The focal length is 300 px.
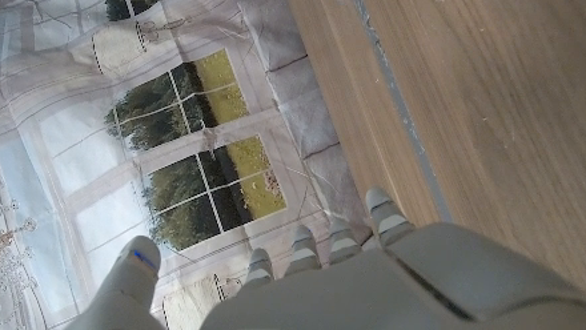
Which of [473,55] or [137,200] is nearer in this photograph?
[473,55]

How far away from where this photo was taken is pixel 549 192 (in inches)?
7.58

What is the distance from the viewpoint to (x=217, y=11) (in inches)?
26.79

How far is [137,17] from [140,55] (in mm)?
115

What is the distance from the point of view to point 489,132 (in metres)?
0.22

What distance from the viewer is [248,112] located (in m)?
0.60

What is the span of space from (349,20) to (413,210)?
8.84 inches

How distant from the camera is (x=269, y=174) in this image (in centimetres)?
55.6

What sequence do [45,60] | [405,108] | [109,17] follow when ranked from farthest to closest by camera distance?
[109,17] → [45,60] → [405,108]

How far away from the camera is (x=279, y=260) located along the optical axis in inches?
19.90

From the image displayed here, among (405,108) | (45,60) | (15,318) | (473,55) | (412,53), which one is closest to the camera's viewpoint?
(473,55)

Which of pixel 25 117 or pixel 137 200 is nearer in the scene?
pixel 137 200

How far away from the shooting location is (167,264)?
479 mm

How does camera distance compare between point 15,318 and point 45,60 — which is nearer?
point 15,318

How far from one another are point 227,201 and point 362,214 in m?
0.25

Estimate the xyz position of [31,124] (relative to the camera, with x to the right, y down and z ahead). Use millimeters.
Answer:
(-545, -79, 561)

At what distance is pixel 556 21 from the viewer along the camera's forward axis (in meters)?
0.17

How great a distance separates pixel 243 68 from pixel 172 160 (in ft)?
0.76

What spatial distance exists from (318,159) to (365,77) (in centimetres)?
21.2

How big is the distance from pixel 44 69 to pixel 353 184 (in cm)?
68.9

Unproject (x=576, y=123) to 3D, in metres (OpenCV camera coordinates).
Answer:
(0.136, -0.017, 0.169)

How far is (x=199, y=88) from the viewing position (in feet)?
1.98

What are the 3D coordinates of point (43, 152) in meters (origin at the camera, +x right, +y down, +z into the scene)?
(-0.512, -0.025, 0.550)
